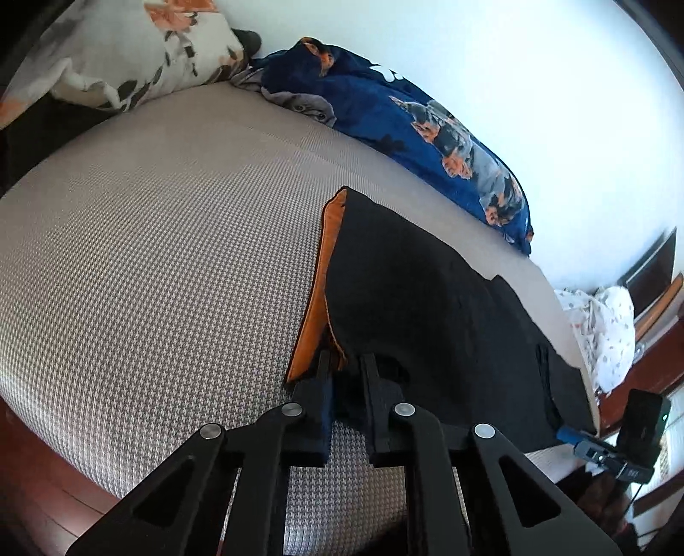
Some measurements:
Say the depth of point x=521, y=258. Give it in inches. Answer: 25.1 inches
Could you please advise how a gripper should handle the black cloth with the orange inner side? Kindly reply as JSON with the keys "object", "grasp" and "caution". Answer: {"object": "black cloth with an orange inner side", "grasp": "pinch a folded edge gently between the jaws and lift slowly", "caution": "the cloth is soft and may drape or bunch up, so avoid dragging or snagging it"}
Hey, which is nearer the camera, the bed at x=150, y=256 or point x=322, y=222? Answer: the bed at x=150, y=256
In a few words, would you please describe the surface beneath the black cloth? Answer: A greyish-beige, woven-textured padded surface
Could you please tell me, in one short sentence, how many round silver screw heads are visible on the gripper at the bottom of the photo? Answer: There are four round silver screw heads visible on the gripper.
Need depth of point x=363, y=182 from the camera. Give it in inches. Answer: 12.3 inches
